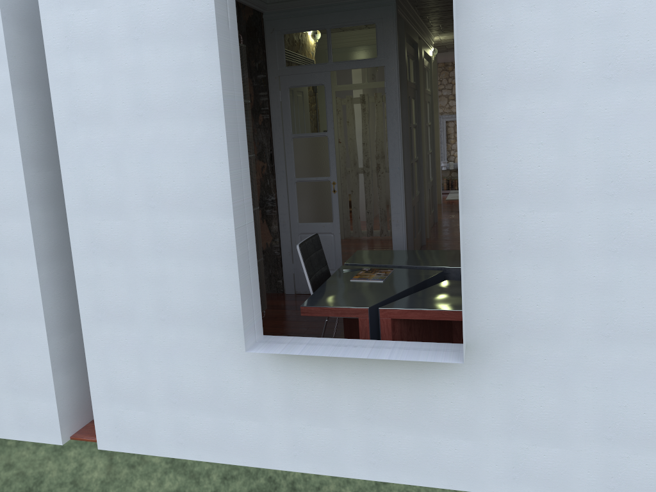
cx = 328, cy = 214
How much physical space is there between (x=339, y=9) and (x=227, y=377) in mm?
3670

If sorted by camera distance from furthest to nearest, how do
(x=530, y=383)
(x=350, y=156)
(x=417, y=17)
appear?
(x=350, y=156) > (x=417, y=17) > (x=530, y=383)

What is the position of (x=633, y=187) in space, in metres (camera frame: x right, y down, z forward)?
(1.17, -0.10, 2.18)

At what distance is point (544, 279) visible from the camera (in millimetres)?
2322

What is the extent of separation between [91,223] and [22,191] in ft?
1.45

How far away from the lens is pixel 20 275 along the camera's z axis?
3.07m

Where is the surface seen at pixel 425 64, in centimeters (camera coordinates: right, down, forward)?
(146, -224, 847)

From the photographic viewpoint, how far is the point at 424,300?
3170 mm

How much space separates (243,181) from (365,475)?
1.50m

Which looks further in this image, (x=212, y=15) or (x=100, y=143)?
(x=100, y=143)

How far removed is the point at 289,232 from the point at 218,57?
10.7 ft

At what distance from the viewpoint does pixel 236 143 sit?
2474 millimetres

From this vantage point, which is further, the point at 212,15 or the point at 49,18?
the point at 49,18

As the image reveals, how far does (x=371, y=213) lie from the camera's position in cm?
839

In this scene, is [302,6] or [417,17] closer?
[302,6]

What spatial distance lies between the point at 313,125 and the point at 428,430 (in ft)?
11.5

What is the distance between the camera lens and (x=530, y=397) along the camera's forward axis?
2.42 meters

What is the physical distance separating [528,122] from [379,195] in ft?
19.9

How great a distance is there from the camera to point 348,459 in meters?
2.70

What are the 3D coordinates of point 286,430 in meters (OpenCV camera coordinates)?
(-0.20, 1.05, 2.77)

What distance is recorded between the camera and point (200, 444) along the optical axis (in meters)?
2.92

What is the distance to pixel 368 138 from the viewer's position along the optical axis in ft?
27.0

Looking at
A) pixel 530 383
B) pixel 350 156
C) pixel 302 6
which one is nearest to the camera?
pixel 530 383
